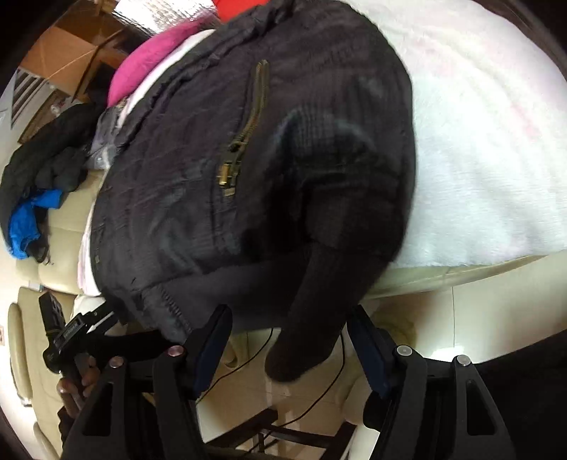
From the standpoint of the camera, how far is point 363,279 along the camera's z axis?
0.09 meters

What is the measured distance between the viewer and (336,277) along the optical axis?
0.284 ft

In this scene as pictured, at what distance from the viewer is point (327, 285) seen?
0.09m

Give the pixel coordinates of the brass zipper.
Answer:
(245, 141)

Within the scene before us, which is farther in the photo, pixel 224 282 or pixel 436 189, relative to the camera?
pixel 224 282

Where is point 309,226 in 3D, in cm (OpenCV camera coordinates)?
(1.0, -0.9, 9.4)

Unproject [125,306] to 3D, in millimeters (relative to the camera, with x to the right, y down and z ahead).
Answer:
(-240, 88, 246)

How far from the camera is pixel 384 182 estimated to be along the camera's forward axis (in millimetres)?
76

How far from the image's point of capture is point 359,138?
0.246ft

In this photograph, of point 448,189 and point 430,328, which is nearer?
point 448,189

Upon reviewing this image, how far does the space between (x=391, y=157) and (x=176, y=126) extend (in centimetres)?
19.6

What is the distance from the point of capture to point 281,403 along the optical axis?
57.0cm

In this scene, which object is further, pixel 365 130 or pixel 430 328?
pixel 430 328

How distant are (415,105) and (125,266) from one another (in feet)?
0.91

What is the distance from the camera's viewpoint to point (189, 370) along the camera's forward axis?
6.2 centimetres

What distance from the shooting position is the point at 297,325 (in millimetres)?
95

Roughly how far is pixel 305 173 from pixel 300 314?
0.205ft

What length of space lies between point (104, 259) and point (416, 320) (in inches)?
24.86
